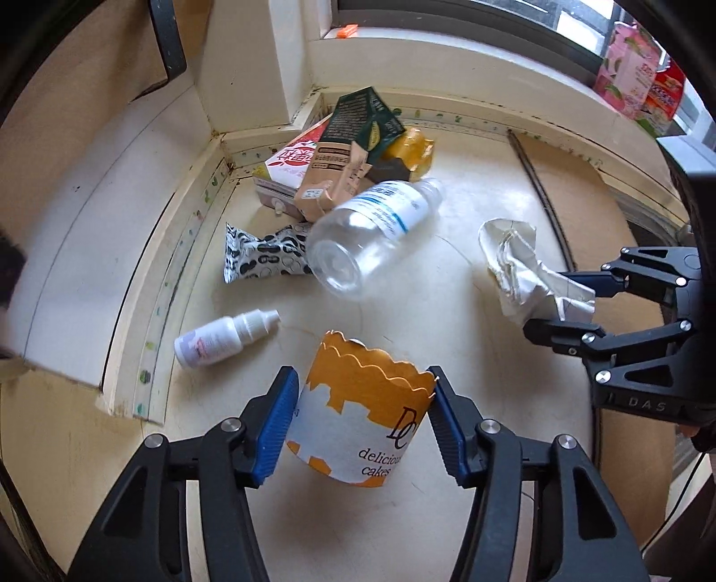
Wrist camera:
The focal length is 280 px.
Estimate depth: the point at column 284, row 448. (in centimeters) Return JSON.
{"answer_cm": 14.5}

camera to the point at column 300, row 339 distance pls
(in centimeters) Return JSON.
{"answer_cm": 17.4}

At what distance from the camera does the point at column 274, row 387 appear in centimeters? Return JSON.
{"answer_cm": 9.2}

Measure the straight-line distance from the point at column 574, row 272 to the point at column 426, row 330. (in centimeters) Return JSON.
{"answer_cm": 11.5}

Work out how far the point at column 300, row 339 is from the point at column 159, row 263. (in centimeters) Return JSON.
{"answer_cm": 12.5}

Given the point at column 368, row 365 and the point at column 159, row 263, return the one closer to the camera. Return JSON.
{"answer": "point at column 368, row 365"}

